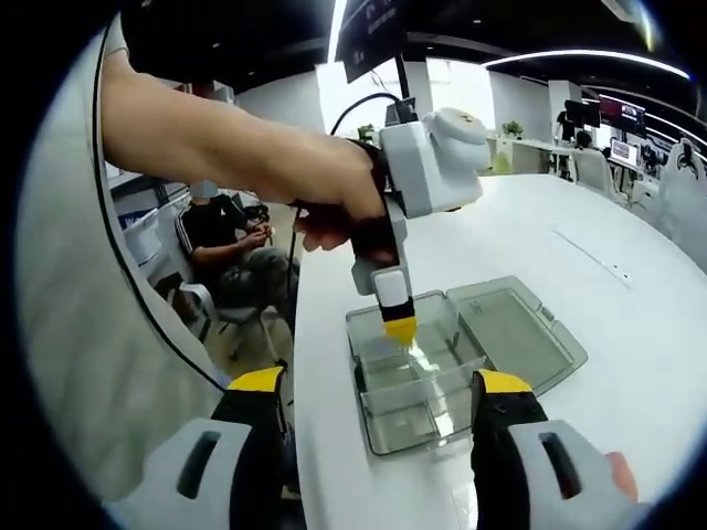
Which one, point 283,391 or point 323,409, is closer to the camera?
point 283,391

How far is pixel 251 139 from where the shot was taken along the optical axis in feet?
0.39

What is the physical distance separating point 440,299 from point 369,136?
283.8 centimetres

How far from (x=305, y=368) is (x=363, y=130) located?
294.0 cm

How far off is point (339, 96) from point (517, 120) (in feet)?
11.90

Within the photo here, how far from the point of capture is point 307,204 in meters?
0.17

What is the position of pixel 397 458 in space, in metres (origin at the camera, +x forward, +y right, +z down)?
(0.156, 0.022, 0.168)

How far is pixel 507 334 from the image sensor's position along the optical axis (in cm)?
23.1

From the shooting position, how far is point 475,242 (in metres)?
0.43

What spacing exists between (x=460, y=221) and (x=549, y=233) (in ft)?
0.74

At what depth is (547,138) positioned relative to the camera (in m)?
3.58

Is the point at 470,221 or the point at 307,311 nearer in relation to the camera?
the point at 307,311

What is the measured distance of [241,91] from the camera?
267.4 cm

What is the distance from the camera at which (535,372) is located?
0.592 feet

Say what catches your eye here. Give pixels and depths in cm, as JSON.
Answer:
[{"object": "chair", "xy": [202, 300], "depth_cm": 79.5}, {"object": "box", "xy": [425, 415], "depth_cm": 18.8}]

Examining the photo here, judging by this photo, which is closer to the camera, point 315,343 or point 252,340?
point 315,343

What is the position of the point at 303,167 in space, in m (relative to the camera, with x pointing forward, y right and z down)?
(0.128, -0.042, -0.062)

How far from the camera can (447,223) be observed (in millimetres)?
519
